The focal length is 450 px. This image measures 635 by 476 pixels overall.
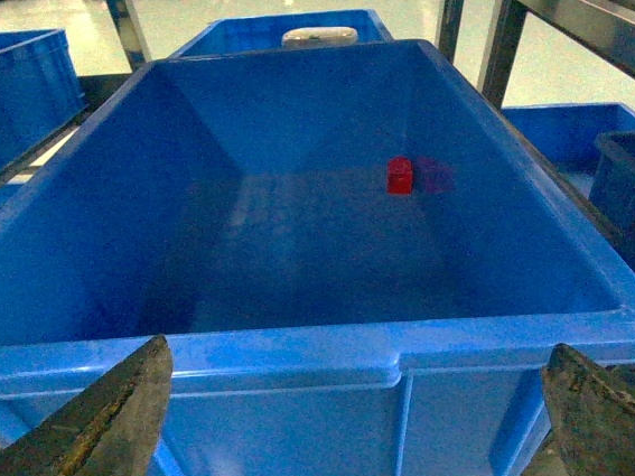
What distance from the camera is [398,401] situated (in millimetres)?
212

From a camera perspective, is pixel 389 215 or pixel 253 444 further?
pixel 389 215

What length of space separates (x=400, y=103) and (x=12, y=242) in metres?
0.475

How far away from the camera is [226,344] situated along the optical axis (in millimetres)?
187

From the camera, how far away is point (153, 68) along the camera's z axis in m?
0.551

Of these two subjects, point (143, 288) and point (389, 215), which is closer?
point (143, 288)

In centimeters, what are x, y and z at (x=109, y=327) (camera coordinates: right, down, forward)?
(-18.1, 7.8, 38.2)

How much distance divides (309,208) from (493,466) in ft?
1.241

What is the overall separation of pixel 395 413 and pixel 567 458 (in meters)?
0.138

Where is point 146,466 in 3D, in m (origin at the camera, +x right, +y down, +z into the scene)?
(-0.034, 0.046, 0.087)

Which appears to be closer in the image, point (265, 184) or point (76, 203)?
point (76, 203)

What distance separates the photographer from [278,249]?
0.517m

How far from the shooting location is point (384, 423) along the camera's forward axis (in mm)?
227

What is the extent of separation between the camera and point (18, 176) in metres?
0.802

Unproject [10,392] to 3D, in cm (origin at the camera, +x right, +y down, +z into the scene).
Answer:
(-13.1, 6.6, 18.6)

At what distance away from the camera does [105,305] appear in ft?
1.241

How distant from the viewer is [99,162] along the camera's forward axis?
391 millimetres

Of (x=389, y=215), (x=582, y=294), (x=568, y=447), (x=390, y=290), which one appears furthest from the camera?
(x=389, y=215)

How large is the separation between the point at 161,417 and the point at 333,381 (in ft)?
0.322

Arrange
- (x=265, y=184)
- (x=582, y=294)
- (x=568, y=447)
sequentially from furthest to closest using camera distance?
(x=265, y=184) → (x=582, y=294) → (x=568, y=447)

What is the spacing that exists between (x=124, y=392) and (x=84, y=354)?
0.133m

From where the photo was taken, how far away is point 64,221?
0.331 m

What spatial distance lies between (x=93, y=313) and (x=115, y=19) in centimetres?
76.4
